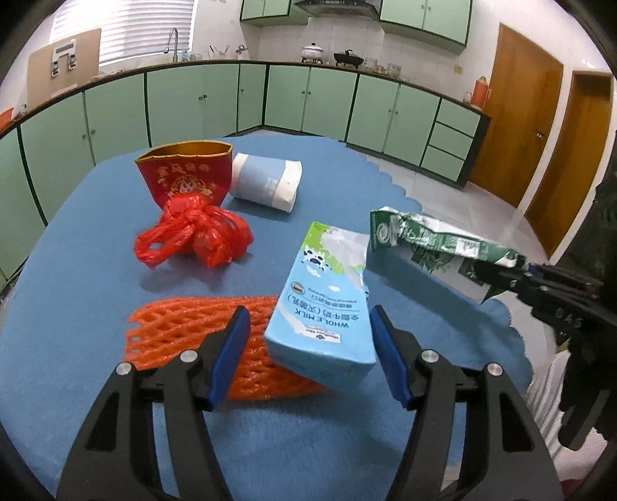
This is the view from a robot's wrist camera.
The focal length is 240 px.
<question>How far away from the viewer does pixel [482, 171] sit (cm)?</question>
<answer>approximately 201.8 cm</answer>
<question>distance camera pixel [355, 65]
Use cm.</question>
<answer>approximately 174.3 cm</answer>
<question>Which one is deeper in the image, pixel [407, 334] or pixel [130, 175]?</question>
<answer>pixel [130, 175]</answer>
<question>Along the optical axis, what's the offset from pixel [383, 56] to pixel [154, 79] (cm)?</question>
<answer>approximately -81.4 cm</answer>
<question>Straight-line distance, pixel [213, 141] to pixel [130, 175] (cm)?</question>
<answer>approximately 24.1 cm</answer>
